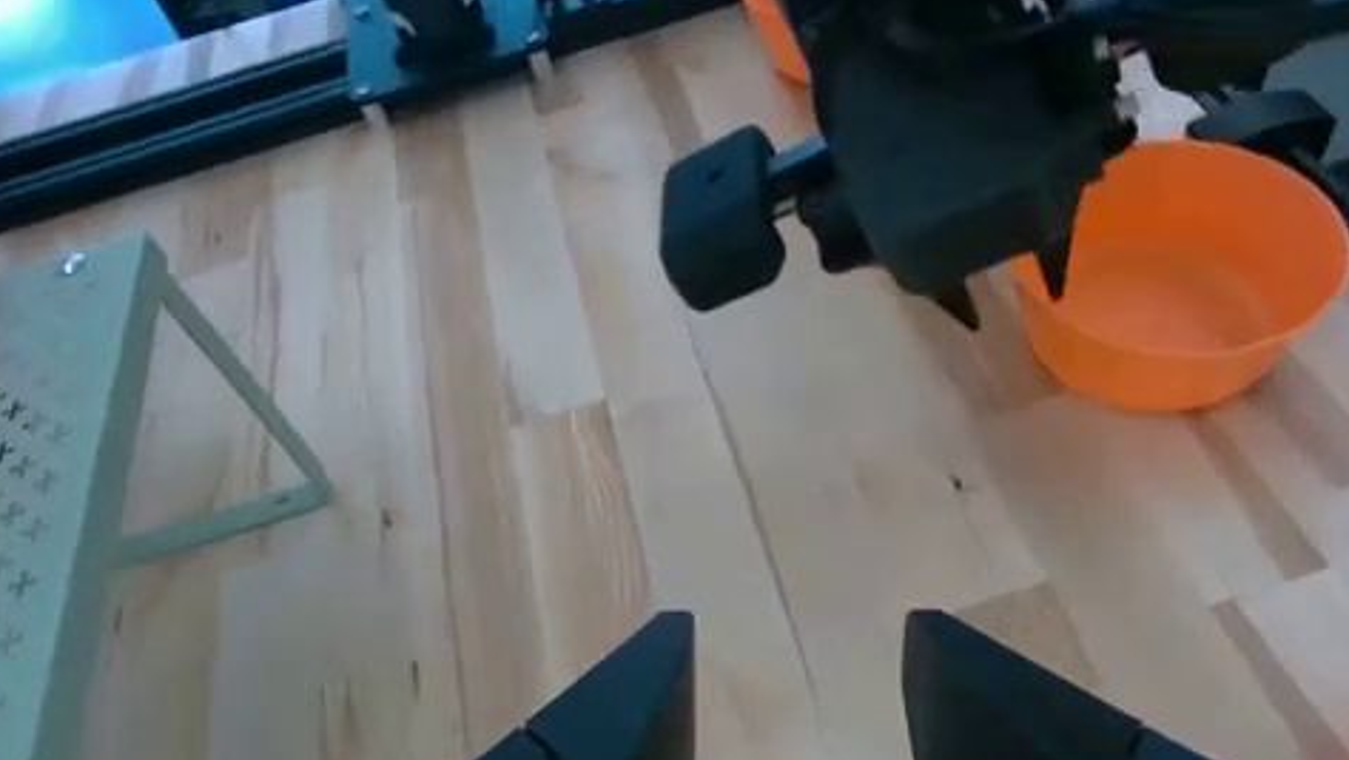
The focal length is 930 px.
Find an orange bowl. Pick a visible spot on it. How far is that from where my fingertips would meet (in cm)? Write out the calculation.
Where the fingertips would meet: at (806, 659), depth ~ 11.0 cm
Orange bowl: at (1210, 263), depth ~ 38.2 cm
Ahead = object depth - fingertip depth = 38.2 - 11.0 = 27.2 cm
Right of the fingertips ~ 19.4 cm
Down from the fingertips ~ -11.7 cm
Total distance = sqrt(ahead**2 + right**2 + down**2) = sqrt(27.2**2 + 19.4**2 + (-11.7)**2) = 35.4 cm
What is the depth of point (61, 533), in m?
0.226
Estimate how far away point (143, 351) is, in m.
0.276
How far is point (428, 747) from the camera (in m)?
0.324
